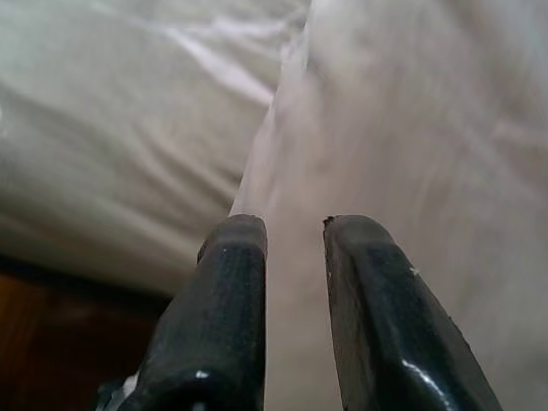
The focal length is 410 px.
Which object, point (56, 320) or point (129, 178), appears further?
point (56, 320)

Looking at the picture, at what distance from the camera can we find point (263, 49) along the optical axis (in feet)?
0.848

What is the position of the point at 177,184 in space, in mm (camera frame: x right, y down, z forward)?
(-59, -13, 247)

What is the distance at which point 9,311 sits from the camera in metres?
0.883

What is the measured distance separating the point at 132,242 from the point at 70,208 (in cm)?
4.3

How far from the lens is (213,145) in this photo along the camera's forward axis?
24.6 cm

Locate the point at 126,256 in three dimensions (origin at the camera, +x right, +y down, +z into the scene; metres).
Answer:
(-0.095, 0.033, 0.262)

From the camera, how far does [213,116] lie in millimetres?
249

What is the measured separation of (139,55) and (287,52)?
9.4 cm

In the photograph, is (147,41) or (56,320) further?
(56,320)

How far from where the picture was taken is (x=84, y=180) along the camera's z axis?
24.7cm

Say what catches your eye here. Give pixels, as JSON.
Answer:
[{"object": "beige pillow", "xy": [438, 146]}]

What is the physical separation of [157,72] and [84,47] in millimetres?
49

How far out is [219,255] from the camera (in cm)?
7.0

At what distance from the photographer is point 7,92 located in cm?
24.5

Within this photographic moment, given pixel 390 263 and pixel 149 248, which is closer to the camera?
pixel 390 263

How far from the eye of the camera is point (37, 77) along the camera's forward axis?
0.248 m

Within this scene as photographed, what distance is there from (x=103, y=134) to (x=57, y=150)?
2.9cm
